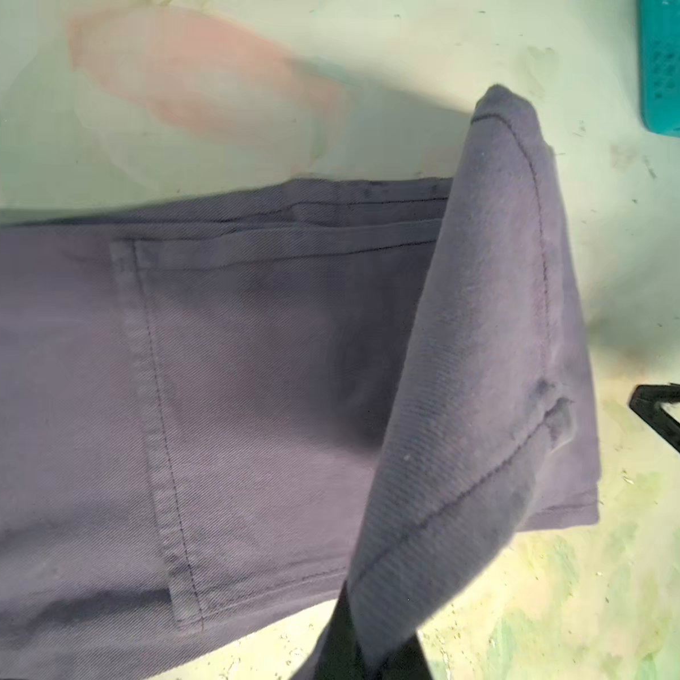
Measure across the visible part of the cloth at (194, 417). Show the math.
Physical size ≈ 26.0 cm
Opposite edges: (145, 208), (245, 633)
Apparent size = √((245 − 145)² + (633 − 208)²) = 437 px
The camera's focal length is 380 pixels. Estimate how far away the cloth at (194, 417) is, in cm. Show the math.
Distance = focal length × physical size / apparent size = 380 × 26.0 / 437 = 22.6 cm
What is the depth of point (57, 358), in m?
0.221
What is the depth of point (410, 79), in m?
0.279
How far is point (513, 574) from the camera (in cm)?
30.1
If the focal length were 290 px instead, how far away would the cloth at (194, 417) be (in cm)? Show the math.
Distance = focal length × physical size / apparent size = 290 × 26.0 / 437 = 17.3 cm
